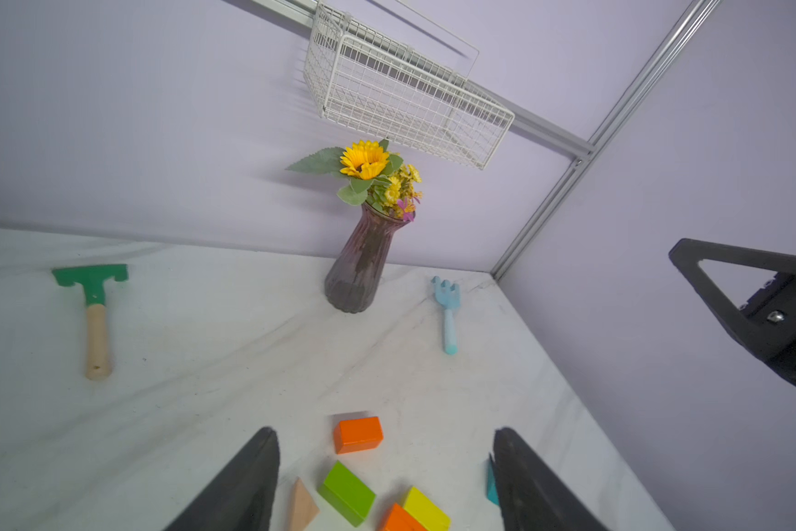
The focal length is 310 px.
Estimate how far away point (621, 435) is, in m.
0.69
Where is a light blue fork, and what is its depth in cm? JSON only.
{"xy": [447, 290], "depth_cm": 73.4}
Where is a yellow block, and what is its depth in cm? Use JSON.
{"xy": [419, 506], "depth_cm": 37.6}
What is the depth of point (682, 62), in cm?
63.7
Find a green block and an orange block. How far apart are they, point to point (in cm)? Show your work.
Green block: at (343, 489), depth: about 35.6 cm
Orange block: at (358, 433), depth: about 40.8 cm
Difference in the image plane: about 3.7 cm
Depth difference = 40.8 - 35.6 = 5.2 cm
Distance = sqrt(difference in the image plane^2 + depth difference^2) = sqrt(3.7^2 + 5.2^2) = 6.4 cm
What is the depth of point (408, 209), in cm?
45.5
